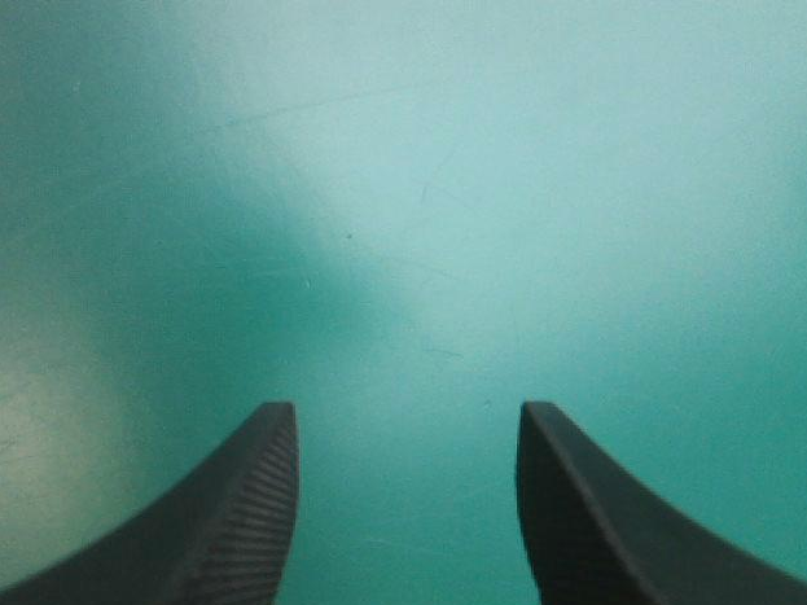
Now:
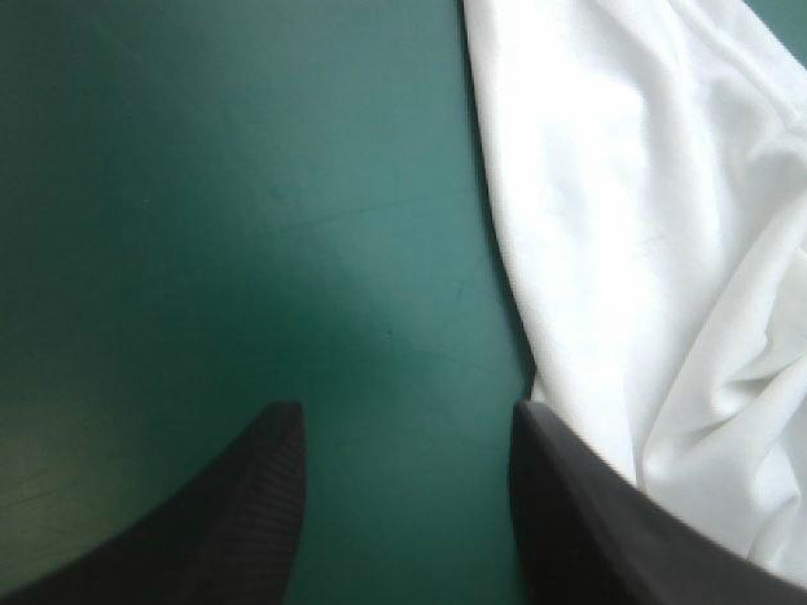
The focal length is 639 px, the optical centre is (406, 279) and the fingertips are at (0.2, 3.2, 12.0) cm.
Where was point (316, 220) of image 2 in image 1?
[268, 113]
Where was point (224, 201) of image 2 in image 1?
[163, 89]
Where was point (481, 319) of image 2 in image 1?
[447, 224]
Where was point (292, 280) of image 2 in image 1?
[243, 179]
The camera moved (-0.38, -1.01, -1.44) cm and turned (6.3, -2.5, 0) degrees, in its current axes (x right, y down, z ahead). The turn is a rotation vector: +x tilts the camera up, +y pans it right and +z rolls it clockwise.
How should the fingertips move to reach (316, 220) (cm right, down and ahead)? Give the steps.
Same point in image 1: (268, 113)
Lens distortion: small
Without the rotation = (268, 113) rotated by (-6.3, 2.5, 0) degrees = (300, 187)
Shift in y = 187 - 220 = -33 px
Pixels from centre = 187 - 279 = -92 px
Depth = (focal length * move down - pixels from centre * move ahead) / shift = (639 * (-1.01) - (-92) * (-1.44)) / (-33) = (-645.39 - 132.48) / (-33) = -777.87 / (-33) = 23.6 cm
Right of the camera = (x - centre x) * depth / focal length = (316 - 406) * 23.6 / 639 = -3.3 cm
Down from the camera = (y - centre y) * depth / focal length = (220 - 279) * 23.6 / 639 = -2.2 cm
Offset = (right, down, depth) - fingertips = (-3.3, -2.2, 23.6) - (0.2, 3.2, 12.0) = (-3.5, -5.4, 11.6) cm
Would the fingertips close on that exact spot? no
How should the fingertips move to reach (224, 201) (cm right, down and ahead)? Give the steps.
Same point in image 1: (163, 89)
Lens distortion: small
Without the rotation = (163, 89) rotated by (-6.3, 2.5, 0) degrees = (200, 166)
Shift in y = 166 - 201 = -35 px
Pixels from centre = 166 - 279 = -113 px
Depth = (focal length * move down - pixels from centre * move ahead) / shift = (639 * (-1.01) - (-113) * (-1.44)) / (-35) = (-645.39 - 162.72) / (-35) = -808.11 / (-35) = 23.1 cm
Right of the camera = (x - centre x) * depth / focal length = (224 - 406) * 23.1 / 639 = -6.6 cm
Down from the camera = (y - centre y) * depth / focal length = (201 - 279) * 23.1 / 639 = -2.8 cm
Offset = (right, down, depth) - fingertips = (-6.6, -2.8, 23.1) - (0.2, 3.2, 12.0) = (-6.8, -6.0, 11.1) cm
Would the fingertips close on that exact spot? no
